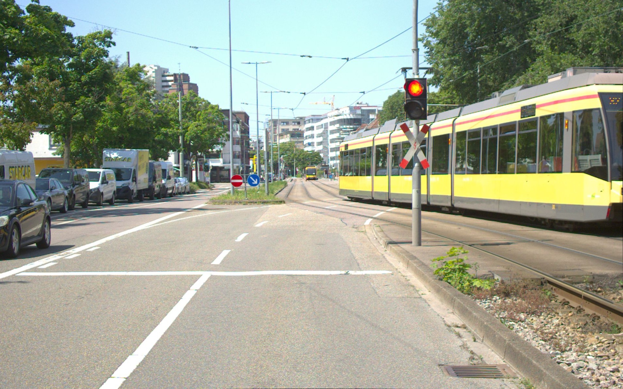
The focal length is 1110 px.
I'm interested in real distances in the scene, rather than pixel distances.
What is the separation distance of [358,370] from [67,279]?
26.3 ft

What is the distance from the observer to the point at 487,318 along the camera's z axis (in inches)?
418

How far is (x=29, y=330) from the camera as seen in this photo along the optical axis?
34.7ft

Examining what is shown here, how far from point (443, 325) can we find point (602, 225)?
42.3 feet

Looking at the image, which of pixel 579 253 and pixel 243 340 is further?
pixel 579 253

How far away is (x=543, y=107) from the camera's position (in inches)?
1001

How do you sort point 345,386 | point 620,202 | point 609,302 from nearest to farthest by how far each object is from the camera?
point 345,386 → point 609,302 → point 620,202

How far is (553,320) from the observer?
37.8ft

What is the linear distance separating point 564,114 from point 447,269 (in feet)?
30.6

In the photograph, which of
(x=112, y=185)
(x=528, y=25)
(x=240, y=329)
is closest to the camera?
(x=240, y=329)

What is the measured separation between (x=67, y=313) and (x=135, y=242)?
12.2 metres

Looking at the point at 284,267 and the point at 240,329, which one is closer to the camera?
the point at 240,329

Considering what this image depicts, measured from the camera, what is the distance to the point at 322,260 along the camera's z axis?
1871cm

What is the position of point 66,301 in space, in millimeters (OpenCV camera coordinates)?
(-2837, 1293, 12997)

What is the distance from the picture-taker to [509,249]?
19.4 meters

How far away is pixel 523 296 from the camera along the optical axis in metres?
13.6

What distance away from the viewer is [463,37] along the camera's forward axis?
64.6 m

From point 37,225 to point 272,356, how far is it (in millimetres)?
12584

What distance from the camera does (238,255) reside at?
1993 centimetres

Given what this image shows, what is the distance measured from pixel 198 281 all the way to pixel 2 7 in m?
25.5

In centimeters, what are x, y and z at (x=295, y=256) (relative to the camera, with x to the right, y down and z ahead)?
(-24, 115, 1947)

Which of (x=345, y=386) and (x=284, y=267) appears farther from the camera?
(x=284, y=267)

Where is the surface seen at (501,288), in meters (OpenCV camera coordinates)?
(2.32, 1.17, 13.42)
